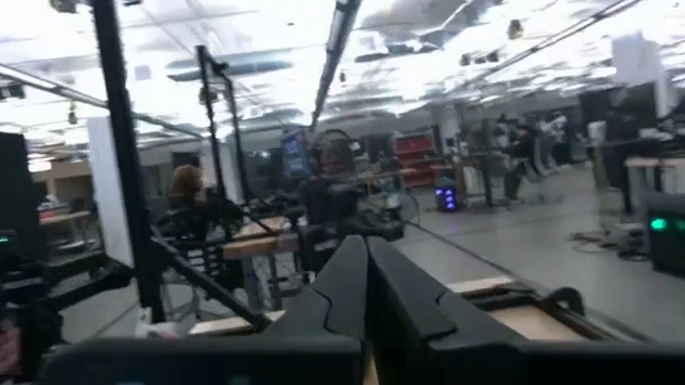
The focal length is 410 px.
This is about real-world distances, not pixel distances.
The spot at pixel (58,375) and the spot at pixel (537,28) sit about 6.55 meters from each other.
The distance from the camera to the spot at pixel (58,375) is 0.03 meters.
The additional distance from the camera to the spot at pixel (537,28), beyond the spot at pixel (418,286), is 5.50 meters.
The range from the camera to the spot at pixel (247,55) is 5.10 meters.
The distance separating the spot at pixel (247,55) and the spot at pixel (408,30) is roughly 2.24 meters.
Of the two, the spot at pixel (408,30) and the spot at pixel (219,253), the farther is the spot at pixel (408,30).
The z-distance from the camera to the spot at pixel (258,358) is 0.03 meters.
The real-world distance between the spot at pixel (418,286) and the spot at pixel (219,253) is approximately 2.11 meters.
